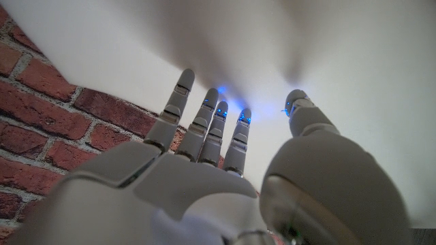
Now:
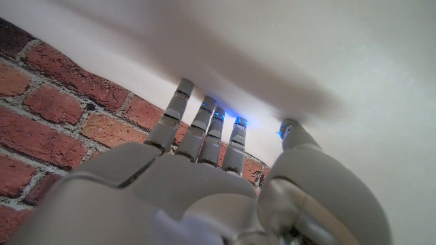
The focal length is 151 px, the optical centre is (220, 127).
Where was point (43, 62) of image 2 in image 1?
out of view
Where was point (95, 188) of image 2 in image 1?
on the gripper
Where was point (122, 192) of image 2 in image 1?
on the gripper
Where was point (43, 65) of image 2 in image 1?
out of view
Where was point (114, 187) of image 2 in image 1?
on the gripper
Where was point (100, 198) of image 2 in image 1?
on the gripper
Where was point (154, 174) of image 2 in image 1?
on the gripper
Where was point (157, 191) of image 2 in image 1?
on the gripper
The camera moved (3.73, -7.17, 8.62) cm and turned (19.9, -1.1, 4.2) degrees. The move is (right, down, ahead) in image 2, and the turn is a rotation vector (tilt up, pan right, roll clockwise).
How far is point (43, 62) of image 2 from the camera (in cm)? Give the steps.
Match in image 1: out of view, so can't triangulate
Depth by eye ~ 34.2 cm
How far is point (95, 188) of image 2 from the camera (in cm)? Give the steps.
Match in image 1: it moves with the camera, so can't triangulate
Depth by eye ~ 5.0 cm
